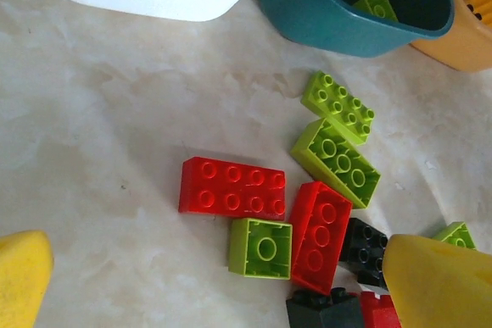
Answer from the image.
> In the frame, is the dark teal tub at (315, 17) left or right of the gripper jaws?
right
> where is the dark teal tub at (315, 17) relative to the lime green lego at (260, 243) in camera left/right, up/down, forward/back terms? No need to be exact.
right 4cm, up 15cm, forward 3cm
